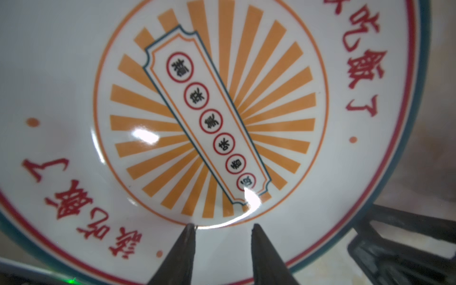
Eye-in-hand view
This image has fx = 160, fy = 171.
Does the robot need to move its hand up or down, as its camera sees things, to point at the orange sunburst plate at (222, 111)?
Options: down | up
up
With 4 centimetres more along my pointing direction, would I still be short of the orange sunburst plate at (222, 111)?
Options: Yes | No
No
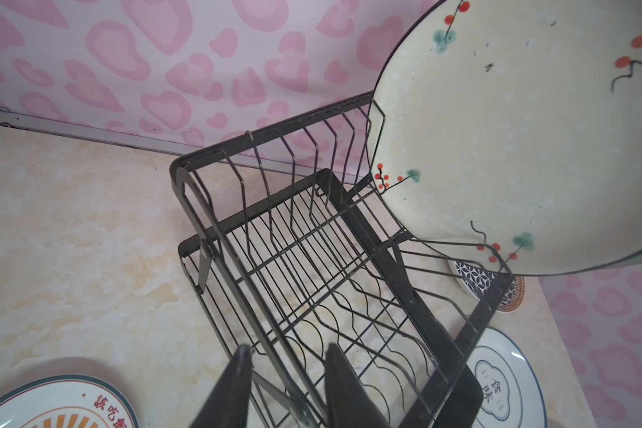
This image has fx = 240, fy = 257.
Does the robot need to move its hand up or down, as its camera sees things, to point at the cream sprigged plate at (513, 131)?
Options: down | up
up
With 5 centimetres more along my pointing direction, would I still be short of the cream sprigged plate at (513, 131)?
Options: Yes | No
Yes
